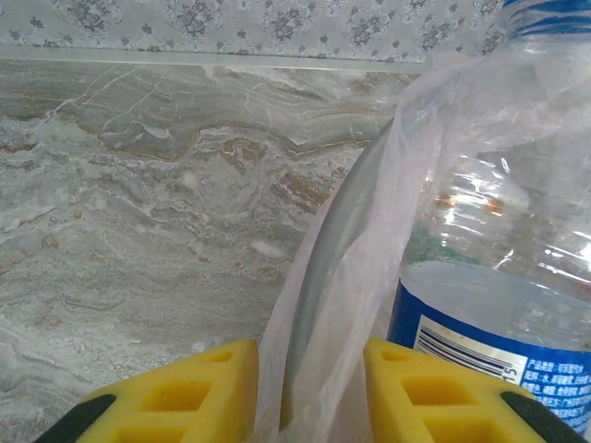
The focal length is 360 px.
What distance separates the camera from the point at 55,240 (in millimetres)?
330

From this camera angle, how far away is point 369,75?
521mm

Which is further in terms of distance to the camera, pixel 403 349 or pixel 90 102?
pixel 90 102

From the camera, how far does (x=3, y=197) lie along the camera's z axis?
335 millimetres

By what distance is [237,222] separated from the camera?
0.380 metres

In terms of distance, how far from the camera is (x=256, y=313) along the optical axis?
34.7 centimetres

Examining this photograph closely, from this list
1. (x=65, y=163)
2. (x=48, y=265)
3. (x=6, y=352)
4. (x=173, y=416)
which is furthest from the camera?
(x=65, y=163)

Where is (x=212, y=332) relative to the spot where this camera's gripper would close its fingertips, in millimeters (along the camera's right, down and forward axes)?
(-81, 66, 238)

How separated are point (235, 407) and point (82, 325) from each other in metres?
0.302

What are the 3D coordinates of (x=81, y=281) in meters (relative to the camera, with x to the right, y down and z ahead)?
(-0.196, 0.053, 0.322)

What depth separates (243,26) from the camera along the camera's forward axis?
0.462 m

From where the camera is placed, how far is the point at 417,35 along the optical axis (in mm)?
534

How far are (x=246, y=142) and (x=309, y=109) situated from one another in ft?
0.336

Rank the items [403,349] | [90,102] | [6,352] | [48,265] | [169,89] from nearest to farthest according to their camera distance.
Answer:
[403,349] < [6,352] < [48,265] < [90,102] < [169,89]

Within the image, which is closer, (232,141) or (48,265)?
(48,265)

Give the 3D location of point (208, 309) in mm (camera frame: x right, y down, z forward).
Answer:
(-86, 82, 338)

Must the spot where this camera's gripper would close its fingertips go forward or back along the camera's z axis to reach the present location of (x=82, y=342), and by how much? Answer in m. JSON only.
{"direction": "forward", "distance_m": 0.210}

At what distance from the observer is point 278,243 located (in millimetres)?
382

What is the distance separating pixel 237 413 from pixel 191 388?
0.010 m

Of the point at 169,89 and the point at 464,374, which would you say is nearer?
the point at 464,374

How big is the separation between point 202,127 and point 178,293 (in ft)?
0.631

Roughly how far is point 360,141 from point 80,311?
0.358m

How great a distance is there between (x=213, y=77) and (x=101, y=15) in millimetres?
139

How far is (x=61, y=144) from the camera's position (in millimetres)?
369

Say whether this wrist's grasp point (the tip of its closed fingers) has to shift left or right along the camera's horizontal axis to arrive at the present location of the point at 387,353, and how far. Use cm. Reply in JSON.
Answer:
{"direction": "right", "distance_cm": 1.8}

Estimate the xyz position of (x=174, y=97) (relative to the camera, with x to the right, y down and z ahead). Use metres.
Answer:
(-0.148, -0.147, 0.425)

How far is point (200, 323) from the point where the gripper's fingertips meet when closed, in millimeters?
263
